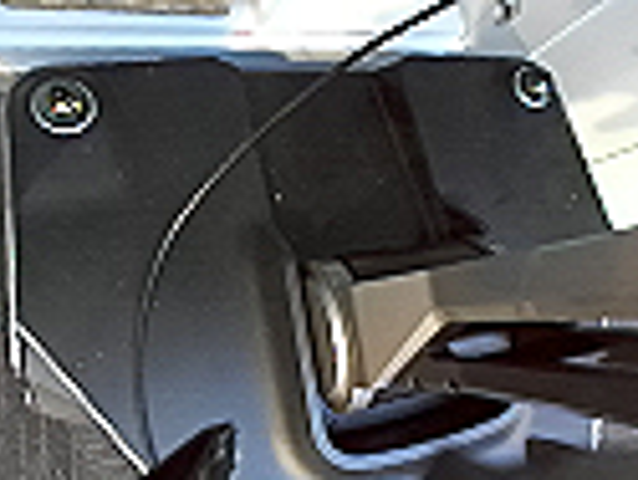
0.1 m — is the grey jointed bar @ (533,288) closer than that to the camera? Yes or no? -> No
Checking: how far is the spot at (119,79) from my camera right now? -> Around 0.436 m.
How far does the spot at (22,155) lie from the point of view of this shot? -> Looks like 0.384 m.
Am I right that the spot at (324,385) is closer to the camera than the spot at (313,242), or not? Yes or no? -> Yes
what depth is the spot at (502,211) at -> Looks like 0.536 m.
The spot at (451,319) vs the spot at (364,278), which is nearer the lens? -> the spot at (451,319)
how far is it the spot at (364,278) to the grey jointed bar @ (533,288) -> approx 0.167 m
